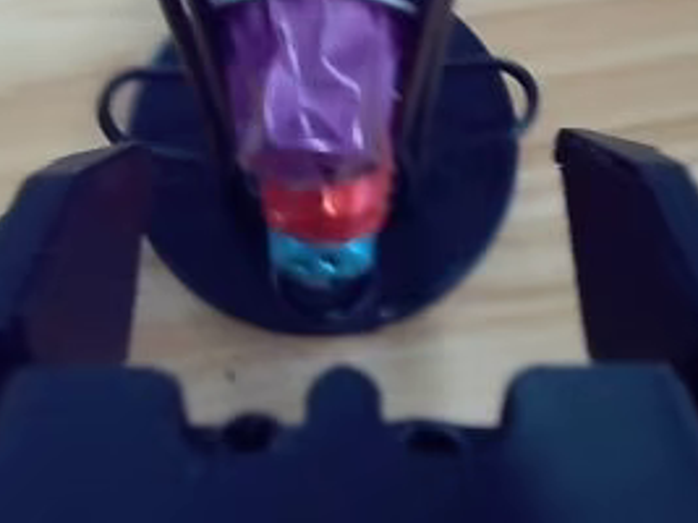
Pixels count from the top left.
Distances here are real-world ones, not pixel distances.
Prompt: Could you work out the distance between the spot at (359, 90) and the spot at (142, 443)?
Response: About 73 mm.

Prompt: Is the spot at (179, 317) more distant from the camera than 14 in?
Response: no

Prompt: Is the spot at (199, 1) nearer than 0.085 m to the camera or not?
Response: no

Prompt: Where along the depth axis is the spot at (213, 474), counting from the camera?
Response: 54 mm.

